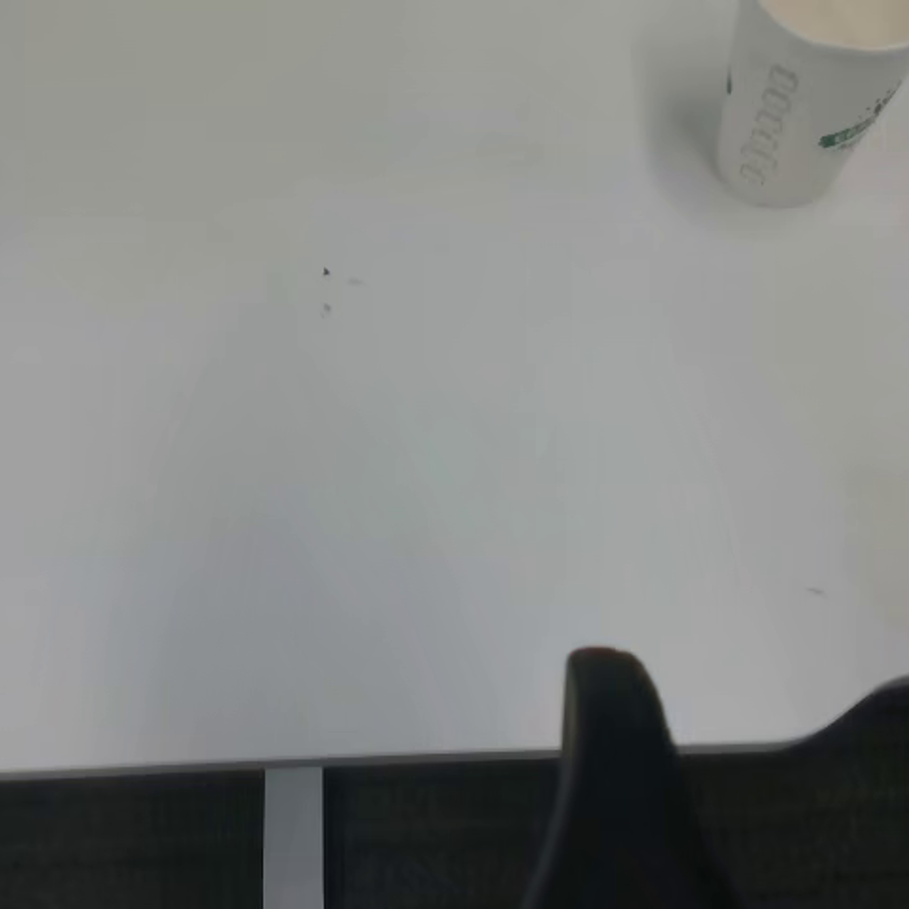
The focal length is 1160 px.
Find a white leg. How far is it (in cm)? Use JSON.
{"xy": [294, 841], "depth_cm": 128.8}
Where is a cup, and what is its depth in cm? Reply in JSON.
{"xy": [811, 84], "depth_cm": 48.3}
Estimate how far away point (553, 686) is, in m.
0.480
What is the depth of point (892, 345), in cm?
54.1
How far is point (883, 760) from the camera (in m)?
1.308
